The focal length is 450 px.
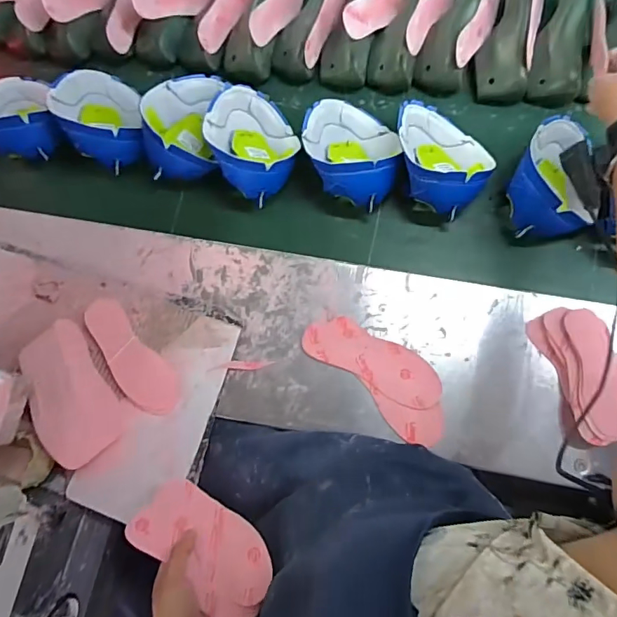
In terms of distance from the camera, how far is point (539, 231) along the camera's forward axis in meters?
0.592

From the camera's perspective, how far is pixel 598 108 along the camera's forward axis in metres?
0.497

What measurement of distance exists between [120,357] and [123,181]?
279mm

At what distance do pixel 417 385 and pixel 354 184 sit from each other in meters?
0.282

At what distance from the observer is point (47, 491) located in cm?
59.5

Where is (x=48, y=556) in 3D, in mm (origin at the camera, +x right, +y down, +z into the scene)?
(-332, 316, 571)

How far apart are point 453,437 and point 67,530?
1.737 feet

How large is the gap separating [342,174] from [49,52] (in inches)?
21.62

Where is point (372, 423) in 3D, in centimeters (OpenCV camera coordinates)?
(8.4, 15.1, 58.2)

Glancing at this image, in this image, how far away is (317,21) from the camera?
2.176ft

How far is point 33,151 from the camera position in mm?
699

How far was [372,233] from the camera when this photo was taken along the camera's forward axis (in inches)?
25.88

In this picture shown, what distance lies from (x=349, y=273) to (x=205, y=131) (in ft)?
0.910

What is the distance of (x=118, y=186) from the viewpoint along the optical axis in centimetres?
70.4

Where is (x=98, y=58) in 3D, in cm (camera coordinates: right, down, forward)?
(-34.1, -40.6, 74.4)

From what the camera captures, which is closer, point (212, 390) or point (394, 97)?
point (212, 390)

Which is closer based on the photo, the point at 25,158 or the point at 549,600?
the point at 549,600

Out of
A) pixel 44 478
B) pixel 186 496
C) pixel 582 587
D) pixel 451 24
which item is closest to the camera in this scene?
pixel 582 587

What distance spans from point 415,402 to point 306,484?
177mm

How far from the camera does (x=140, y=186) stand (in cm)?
70.3

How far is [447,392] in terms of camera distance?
1.928ft

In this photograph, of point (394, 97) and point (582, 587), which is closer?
point (582, 587)

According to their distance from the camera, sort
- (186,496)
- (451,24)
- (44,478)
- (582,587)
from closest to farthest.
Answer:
(582,587) < (186,496) < (44,478) < (451,24)
